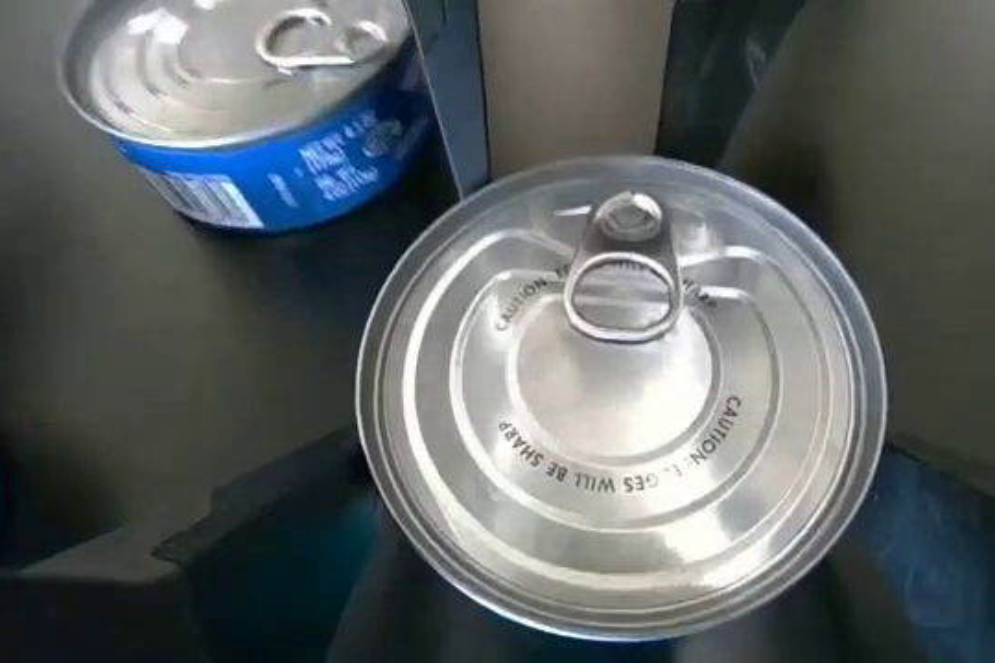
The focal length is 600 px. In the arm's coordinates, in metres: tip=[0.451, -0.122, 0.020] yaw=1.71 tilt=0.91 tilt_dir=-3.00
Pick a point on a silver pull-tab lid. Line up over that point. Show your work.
Silver pull-tab lid: at (627, 240)
Spot straight below the gripper: (617, 441)
Error right in the image ≈ 0.000 m
Error up in the image ≈ 0.025 m
Image right, in the arm's axes = (cos(yaw), sin(yaw)) = (cos(1.71), sin(1.71)) = (-0.139, 0.990)
Image up, in the arm's axes = (-sin(yaw), cos(yaw)) = (-0.990, -0.139)
Move = error right × image right + error up × image up = 0.000 × (-0.139, 0.990) + 0.025 × (-0.990, -0.139) = (-0.025, -0.003) m
Target = tip + move = (0.451, -0.122) + (-0.025, -0.003) = (0.426, -0.125) m
Distance to move = √((-0.025)² + (-0.003)²) = 0.025 m
Lined up before the move (within 0.02 m)? 0.025 ≥ 0.02, so no
